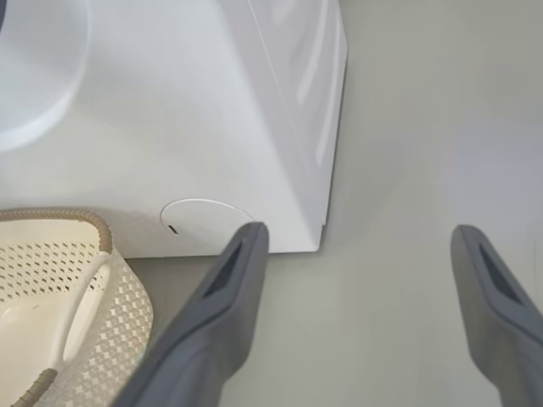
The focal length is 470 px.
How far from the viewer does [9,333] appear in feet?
2.007

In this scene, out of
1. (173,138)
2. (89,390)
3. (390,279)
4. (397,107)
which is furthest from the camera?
(397,107)

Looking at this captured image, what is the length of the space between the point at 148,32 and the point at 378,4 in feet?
2.040

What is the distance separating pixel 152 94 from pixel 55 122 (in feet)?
0.327

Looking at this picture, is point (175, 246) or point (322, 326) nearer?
point (322, 326)

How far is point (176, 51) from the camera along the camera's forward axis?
12.74 inches

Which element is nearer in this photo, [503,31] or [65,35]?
[65,35]

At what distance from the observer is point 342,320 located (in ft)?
1.570

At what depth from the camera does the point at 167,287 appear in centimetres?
58.3

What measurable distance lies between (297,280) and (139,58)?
0.964ft

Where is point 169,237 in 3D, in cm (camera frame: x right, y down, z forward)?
(-11.1, 3.7, 54.2)

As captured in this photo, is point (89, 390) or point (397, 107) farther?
point (397, 107)

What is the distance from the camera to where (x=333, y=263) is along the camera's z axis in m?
0.522

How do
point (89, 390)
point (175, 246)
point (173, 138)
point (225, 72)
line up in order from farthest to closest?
1. point (175, 246)
2. point (89, 390)
3. point (173, 138)
4. point (225, 72)

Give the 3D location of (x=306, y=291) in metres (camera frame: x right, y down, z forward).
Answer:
(0.039, 0.095, 0.514)

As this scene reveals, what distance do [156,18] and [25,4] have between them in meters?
0.103

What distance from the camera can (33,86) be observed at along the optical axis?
397mm

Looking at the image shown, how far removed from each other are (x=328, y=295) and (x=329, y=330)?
0.126 feet

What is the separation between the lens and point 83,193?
48.9 centimetres

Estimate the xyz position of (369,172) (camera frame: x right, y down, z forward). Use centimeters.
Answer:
(12.4, -3.8, 58.1)

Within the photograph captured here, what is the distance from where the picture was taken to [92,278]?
17.03 inches

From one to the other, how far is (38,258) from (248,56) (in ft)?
1.248

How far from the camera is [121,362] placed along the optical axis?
484 millimetres
